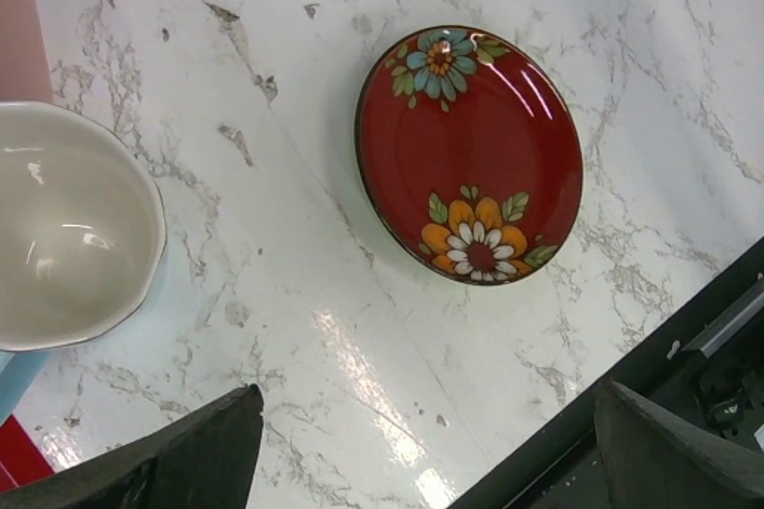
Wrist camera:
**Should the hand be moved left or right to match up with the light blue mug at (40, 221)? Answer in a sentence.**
The light blue mug at (40, 221) is positioned to the gripper's left.

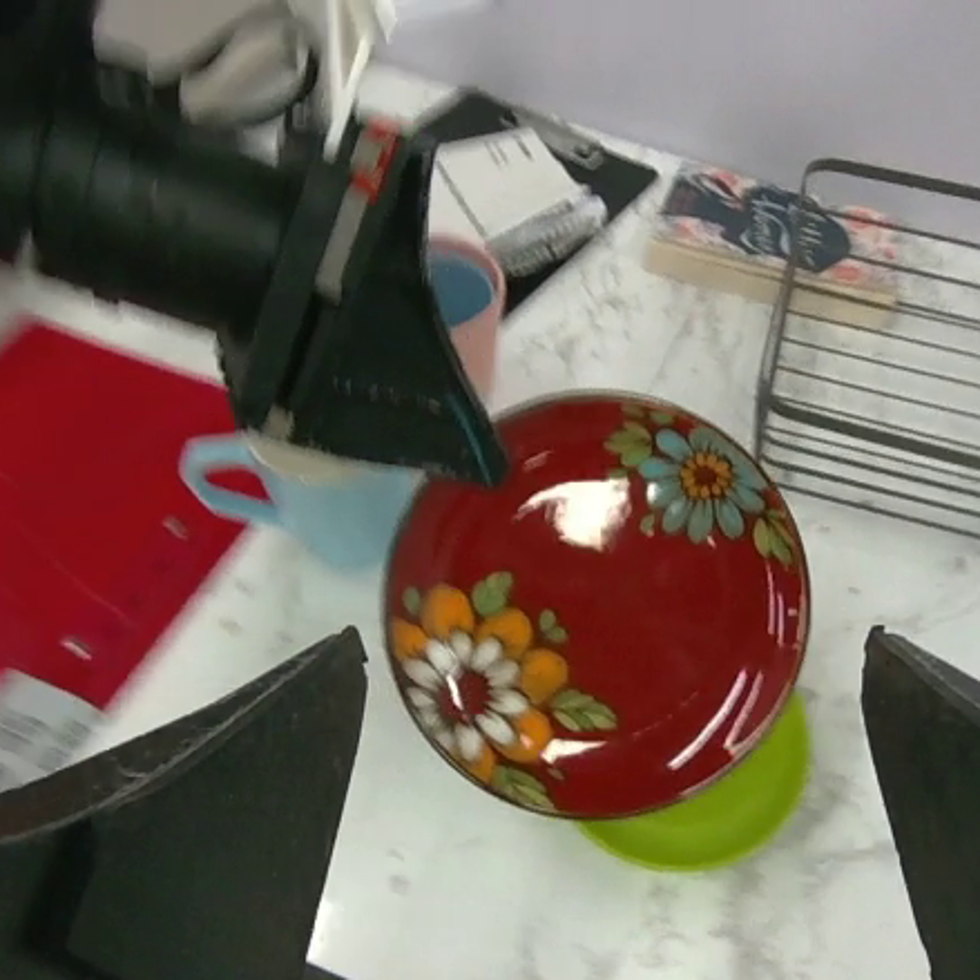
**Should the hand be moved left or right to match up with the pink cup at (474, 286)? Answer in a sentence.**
The pink cup at (474, 286) is positioned to the gripper's left.

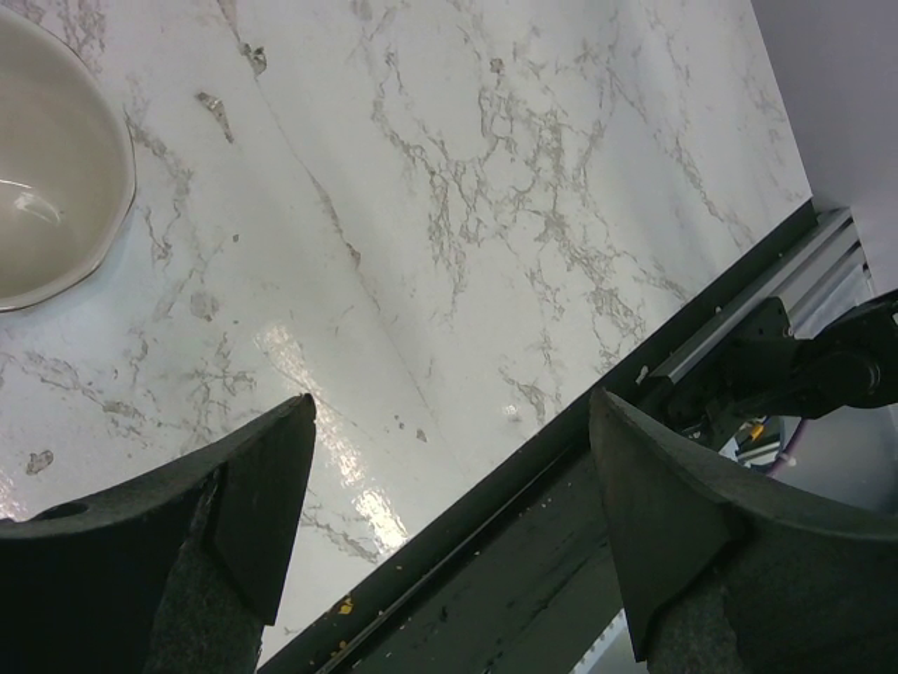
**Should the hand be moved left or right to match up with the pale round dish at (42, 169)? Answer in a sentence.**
The pale round dish at (42, 169) is positioned to the gripper's left.

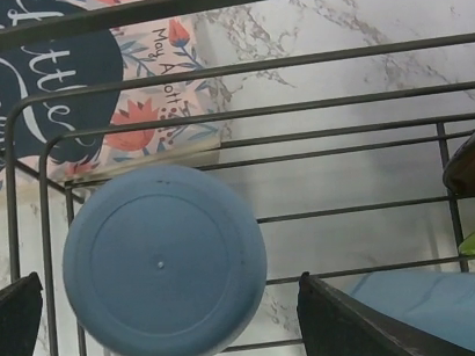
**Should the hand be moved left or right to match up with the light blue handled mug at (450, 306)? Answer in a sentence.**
The light blue handled mug at (450, 306) is positioned to the gripper's right.

